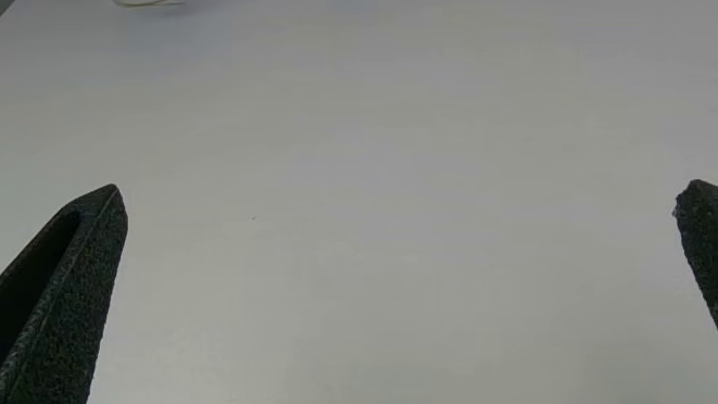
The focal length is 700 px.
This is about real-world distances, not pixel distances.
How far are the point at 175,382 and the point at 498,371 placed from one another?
11.8 cm

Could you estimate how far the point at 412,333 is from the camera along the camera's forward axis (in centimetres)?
26.5

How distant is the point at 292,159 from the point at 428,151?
6.9 centimetres

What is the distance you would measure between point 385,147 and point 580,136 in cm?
9.9

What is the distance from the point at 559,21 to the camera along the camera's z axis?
455 mm

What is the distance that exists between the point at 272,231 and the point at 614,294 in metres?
0.148

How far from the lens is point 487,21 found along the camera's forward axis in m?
0.462

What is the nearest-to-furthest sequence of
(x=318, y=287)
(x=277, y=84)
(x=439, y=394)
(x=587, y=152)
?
1. (x=439, y=394)
2. (x=318, y=287)
3. (x=587, y=152)
4. (x=277, y=84)

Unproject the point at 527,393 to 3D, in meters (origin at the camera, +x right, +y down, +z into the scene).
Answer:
(0.059, 0.067, 0.242)

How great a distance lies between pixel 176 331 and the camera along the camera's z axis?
27.4 centimetres

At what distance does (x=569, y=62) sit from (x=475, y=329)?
21.3 cm

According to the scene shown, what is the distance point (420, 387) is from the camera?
24.6 cm

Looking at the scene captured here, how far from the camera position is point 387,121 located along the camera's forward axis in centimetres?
38.1

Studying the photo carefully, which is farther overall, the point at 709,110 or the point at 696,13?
the point at 696,13

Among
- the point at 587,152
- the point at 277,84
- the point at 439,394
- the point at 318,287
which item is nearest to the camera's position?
the point at 439,394

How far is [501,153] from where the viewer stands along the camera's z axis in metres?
0.350

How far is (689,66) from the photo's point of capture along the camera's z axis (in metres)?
0.400

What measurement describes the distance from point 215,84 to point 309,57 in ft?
0.201

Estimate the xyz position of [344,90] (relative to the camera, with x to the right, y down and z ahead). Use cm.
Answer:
(-0.8, -6.4, 40.8)

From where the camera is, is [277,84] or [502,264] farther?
[277,84]

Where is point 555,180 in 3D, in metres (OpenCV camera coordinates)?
(0.092, -0.010, 0.330)

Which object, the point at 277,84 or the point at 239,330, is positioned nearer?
the point at 239,330

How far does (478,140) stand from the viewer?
36.0 cm
